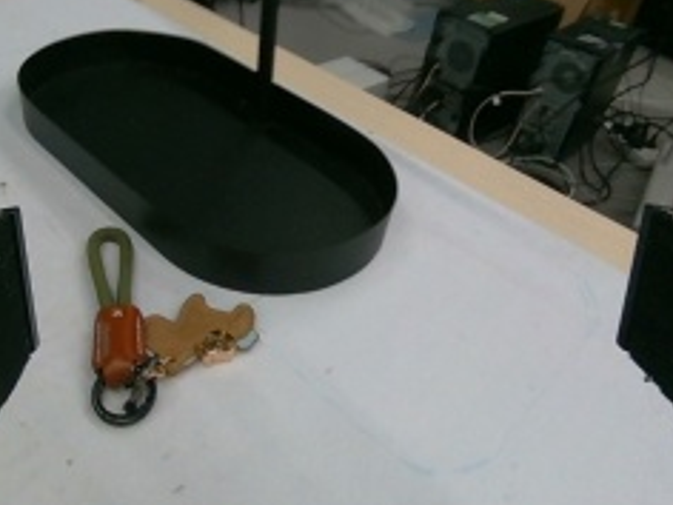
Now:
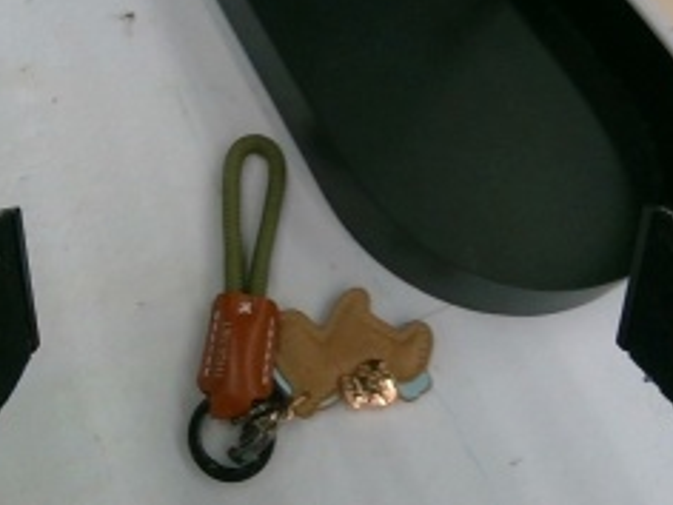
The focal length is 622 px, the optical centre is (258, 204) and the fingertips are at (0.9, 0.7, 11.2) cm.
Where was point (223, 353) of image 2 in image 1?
[107, 342]
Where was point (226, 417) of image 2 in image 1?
[119, 386]
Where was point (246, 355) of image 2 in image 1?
[124, 340]
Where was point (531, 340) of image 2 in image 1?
[324, 303]
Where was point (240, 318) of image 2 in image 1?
[115, 319]
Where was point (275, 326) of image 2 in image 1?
[141, 323]
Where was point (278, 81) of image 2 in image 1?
[120, 195]
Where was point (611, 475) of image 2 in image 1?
[396, 362]
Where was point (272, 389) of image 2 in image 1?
[146, 357]
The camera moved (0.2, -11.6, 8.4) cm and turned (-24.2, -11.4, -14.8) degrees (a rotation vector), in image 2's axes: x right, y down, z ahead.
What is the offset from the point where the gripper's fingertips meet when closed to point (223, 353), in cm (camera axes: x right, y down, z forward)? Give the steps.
In image 1: (107, 342)
Lens distortion: small
With the camera's turn undone = (107, 342) rotated by (24.2, 11.4, 14.8) degrees = (238, 51)
Shift in y = 51 − 353 = -302 px
Pixels from centre = 51 − 204 = -153 px
Depth = (focal length × move down − pixels from centre × move ahead) ÷ shift = (622 × (-11.6) − (-153) × 8.4) ÷ (-302) = (-7215.2 − (-1285.2)) ÷ (-302) = -5930 ÷ (-302) = 19.6 cm
Right of the camera = (x − centre x) × depth ÷ focal length = (223 − 258) × 19.6 ÷ 622 = -1.1 cm
Down from the camera = (y − centre y) × depth ÷ focal length = (353 − 204) × 19.6 ÷ 622 = 4.7 cm
From the fingertips = (right, down, depth) − fingertips = (-1.1, 4.7, 19.6) − (0.9, 0.7, 11.2) = (-2.0, 4.0, 8.4) cm
Between the fingers? no
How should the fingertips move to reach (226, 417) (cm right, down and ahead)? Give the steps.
In image 1: (119, 386)
Lens distortion: small
With the camera's turn undone = (119, 386) rotated by (24.2, 11.4, 14.8) degrees = (241, 95)
Shift in y = 95 − 417 = -322 px
Pixels from centre = 95 − 204 = -109 px
Depth = (focal length × move down − pixels from centre × move ahead) ÷ shift = (622 × (-11.6) − (-109) × 8.4) ÷ (-322) = (-7215.2 − (-915.6)) ÷ (-322) = -6299.6 ÷ (-322) = 19.6 cm
Right of the camera = (x − centre x) × depth ÷ focal length = (226 − 258) × 19.6 ÷ 622 = -1.0 cm
Down from the camera = (y − centre y) × depth ÷ focal length = (417 − 204) × 19.6 ÷ 622 = 6.7 cm
From the fingertips = (right, down, depth) − fingertips = (-1.0, 6.7, 19.6) − (0.9, 0.7, 11.2) = (-1.9, 6.0, 8.4) cm
Between the fingers? no
